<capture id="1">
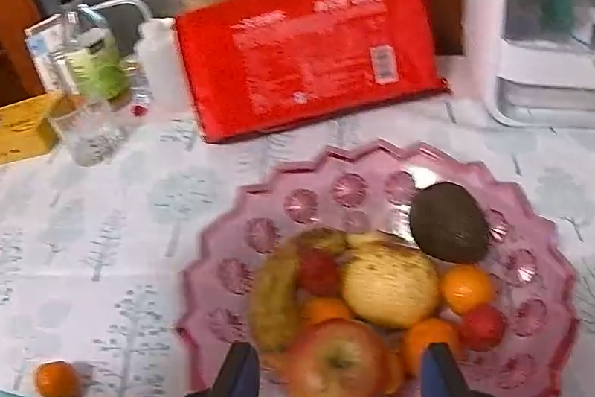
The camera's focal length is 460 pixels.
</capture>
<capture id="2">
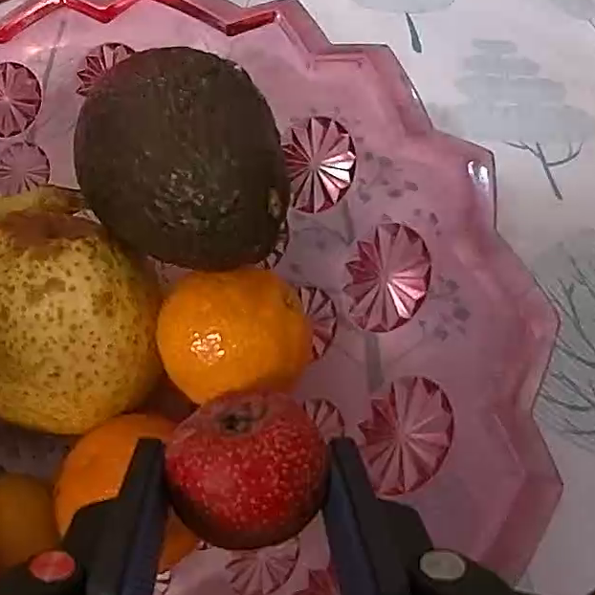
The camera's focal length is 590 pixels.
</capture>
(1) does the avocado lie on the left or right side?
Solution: left
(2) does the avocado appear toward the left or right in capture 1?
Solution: right
